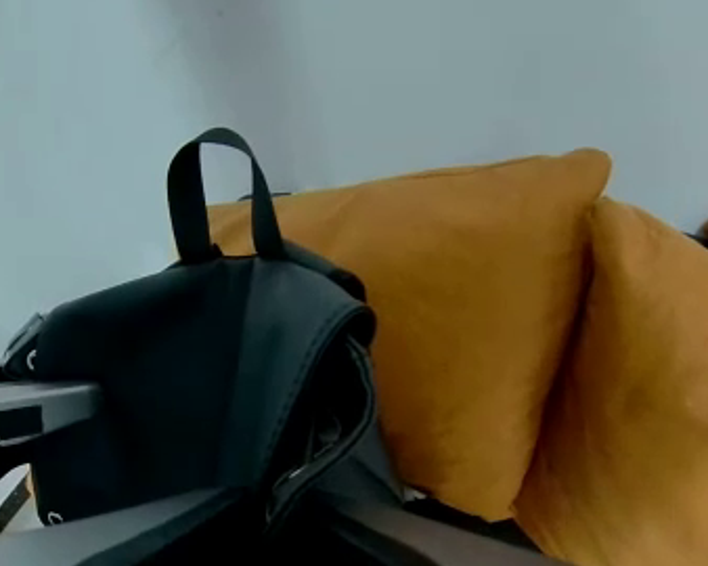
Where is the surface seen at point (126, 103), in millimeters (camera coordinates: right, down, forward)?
(-463, -422, 555)

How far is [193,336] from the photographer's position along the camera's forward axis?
145 mm

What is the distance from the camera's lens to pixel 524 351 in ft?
0.702

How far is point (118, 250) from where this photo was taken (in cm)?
90.9

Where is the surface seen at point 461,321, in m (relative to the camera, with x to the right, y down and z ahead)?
(0.077, 0.026, 0.229)

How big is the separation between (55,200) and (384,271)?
47.59 inches

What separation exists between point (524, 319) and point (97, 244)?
48.94 inches

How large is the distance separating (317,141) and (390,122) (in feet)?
0.371

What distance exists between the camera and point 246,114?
45.9 cm

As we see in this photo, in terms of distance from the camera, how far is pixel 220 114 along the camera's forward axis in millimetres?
480

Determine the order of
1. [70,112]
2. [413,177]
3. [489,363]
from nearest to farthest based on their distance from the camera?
[489,363]
[413,177]
[70,112]

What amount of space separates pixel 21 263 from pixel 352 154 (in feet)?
4.064

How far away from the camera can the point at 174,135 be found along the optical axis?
558mm

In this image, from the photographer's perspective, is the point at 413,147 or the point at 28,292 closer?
the point at 413,147

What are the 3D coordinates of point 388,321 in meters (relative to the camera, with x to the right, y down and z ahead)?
(0.027, 0.029, 0.244)

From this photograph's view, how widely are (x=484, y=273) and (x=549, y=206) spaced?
0.060 meters

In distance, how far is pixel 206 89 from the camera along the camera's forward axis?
1.495 ft

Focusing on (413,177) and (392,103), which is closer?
(413,177)

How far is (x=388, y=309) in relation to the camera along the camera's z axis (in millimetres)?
245

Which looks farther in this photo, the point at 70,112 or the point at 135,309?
the point at 70,112

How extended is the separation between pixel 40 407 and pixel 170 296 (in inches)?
4.31

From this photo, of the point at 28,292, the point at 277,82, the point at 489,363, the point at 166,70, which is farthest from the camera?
the point at 28,292

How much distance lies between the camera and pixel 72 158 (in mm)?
721
